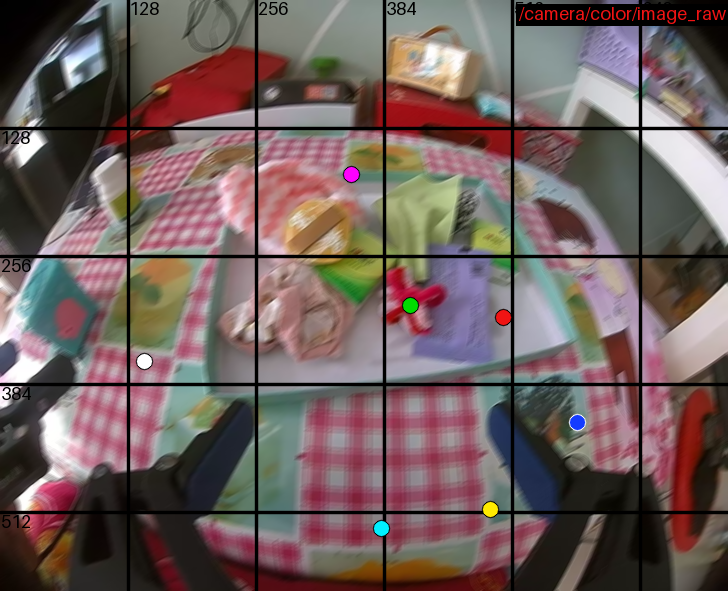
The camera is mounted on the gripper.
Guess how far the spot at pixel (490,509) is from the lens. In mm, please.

150mm

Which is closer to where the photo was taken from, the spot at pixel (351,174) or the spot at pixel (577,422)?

the spot at pixel (577,422)

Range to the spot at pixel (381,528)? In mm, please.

142mm

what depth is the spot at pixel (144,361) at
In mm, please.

186mm

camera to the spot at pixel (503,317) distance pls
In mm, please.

231mm

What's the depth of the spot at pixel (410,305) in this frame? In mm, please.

195mm

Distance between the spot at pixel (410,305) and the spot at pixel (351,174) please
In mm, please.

180mm

